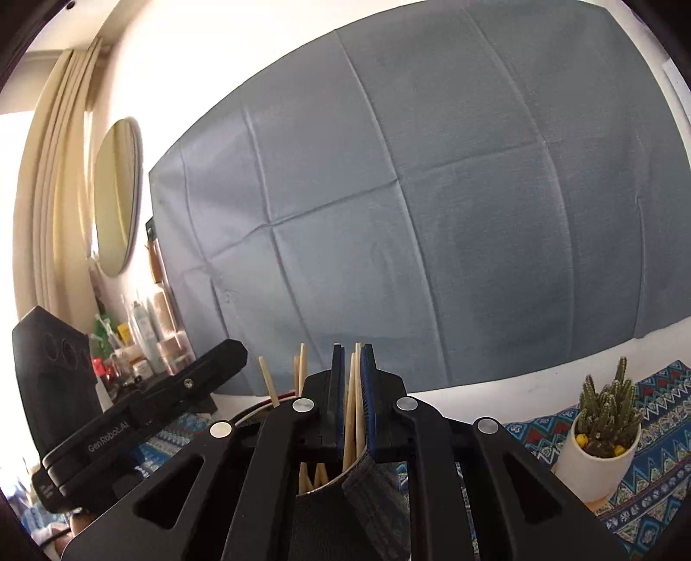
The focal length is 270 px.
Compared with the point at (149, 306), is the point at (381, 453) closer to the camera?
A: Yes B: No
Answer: A
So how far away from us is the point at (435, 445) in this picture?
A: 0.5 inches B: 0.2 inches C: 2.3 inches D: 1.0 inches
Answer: C
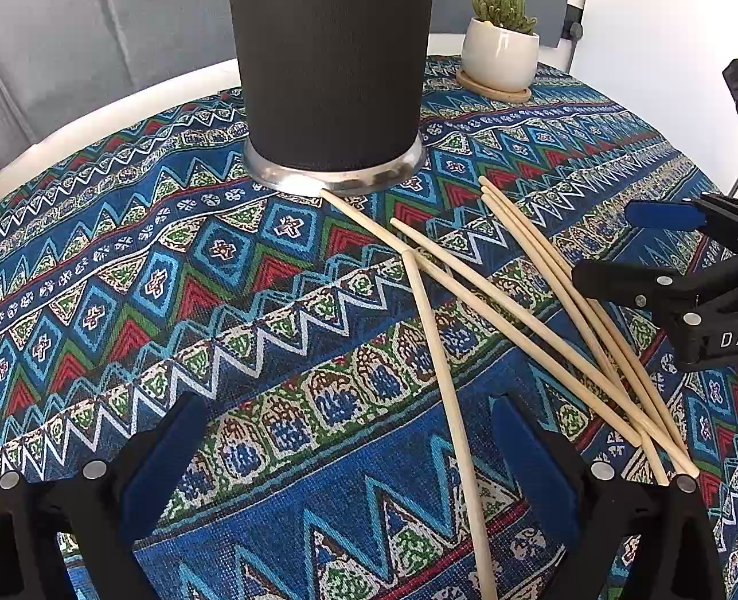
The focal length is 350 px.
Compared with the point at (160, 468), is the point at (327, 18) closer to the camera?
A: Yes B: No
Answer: B
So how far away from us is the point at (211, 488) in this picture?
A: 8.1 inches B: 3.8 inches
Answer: B
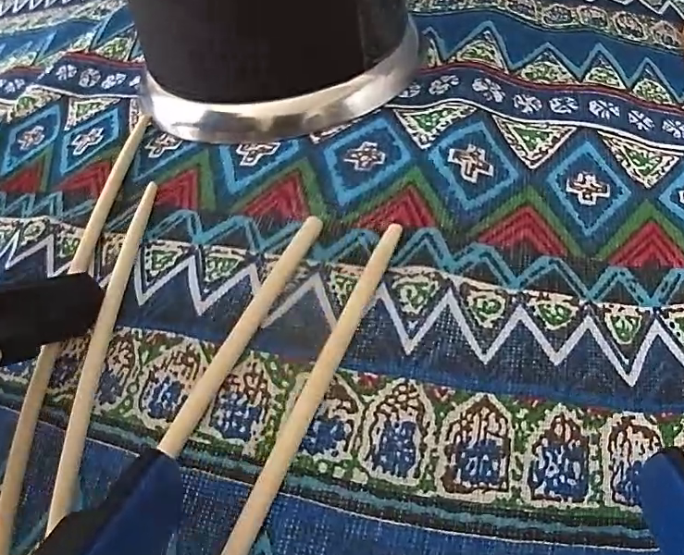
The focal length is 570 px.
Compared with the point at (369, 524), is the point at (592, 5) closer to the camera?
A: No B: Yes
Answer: A
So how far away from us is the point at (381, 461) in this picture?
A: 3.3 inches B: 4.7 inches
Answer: B
